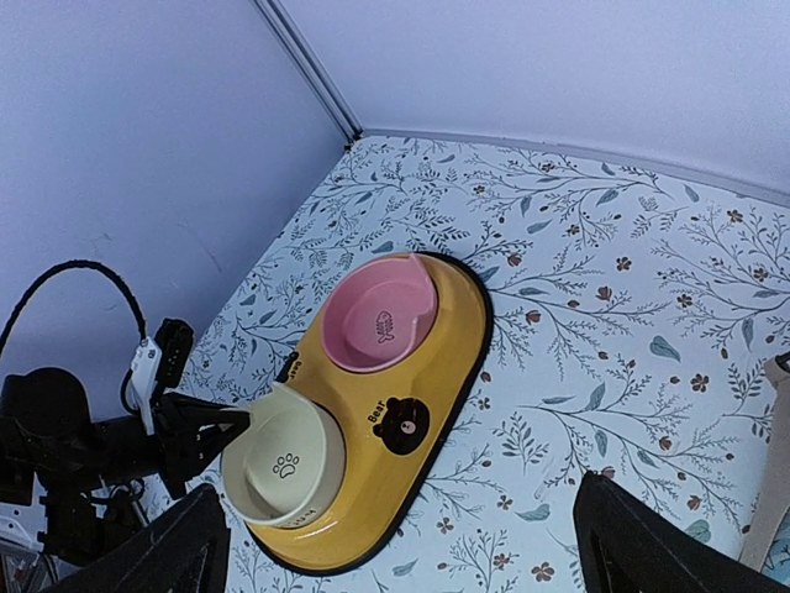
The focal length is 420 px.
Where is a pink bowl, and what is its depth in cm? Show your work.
Pixel: (379, 314)
Endpoints: (323, 343), (433, 287)
Apparent span = sqrt((433 - 323)^2 + (343 - 287)^2) = 123 px
Real span ≈ 12.7 cm
Depth = focal length * real span / apparent span = 420 * 12.7 / 123 = 43.4 cm
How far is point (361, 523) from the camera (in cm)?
32.4
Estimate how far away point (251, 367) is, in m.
0.523
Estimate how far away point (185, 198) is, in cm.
59.7
